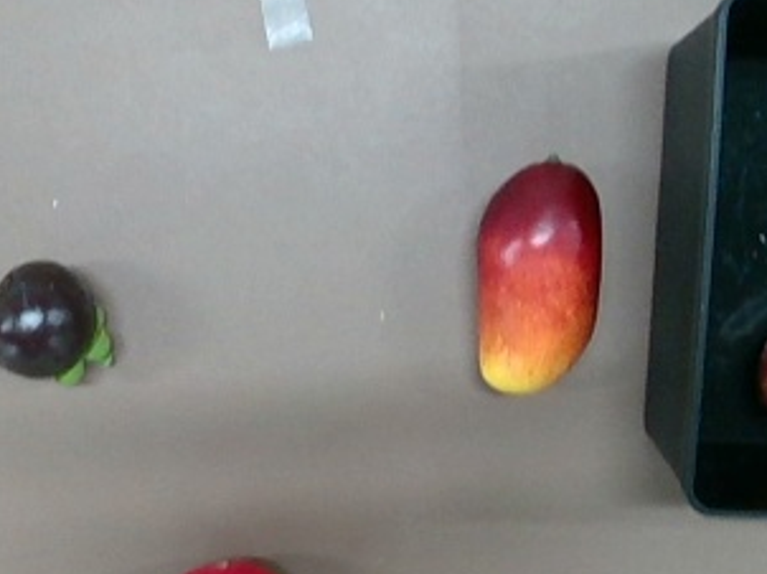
If we keep only the pixel columns to the right of the red-yellow mango-like fruit at (542, 219)'s center, is the dark purple fruit at (39, 316)'s center kept?
a: yes b: no

b: no

Suppose a bug flipped the camera feed horizontally. Would the red-yellow mango-like fruit at (542, 219) then show up to the right or left of the dark purple fruit at (39, 316)?
a: right b: left

b: left

